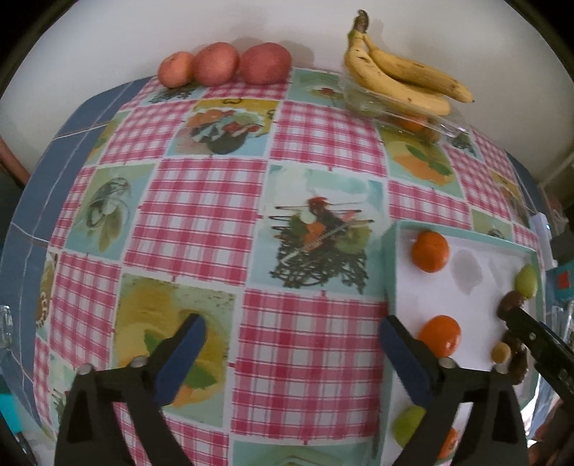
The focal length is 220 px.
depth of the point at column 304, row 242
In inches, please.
around 7.2 inches
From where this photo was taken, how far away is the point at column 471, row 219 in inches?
around 8.0 inches
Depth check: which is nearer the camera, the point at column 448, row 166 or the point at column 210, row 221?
the point at column 210, row 221
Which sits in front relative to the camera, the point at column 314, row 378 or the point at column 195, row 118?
the point at column 314, row 378
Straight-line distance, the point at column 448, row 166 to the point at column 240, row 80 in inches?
around 13.3 inches
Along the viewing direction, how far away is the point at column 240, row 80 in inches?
around 10.6 inches
